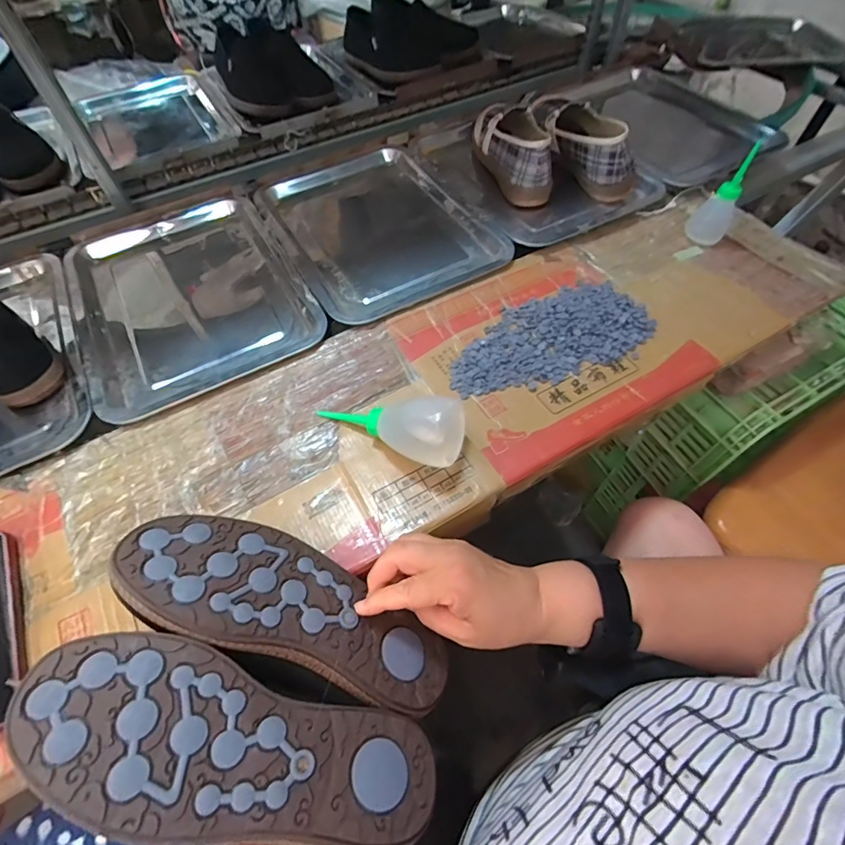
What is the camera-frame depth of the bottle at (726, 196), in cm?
59.9
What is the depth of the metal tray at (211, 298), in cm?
59.0
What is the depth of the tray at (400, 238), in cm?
65.9
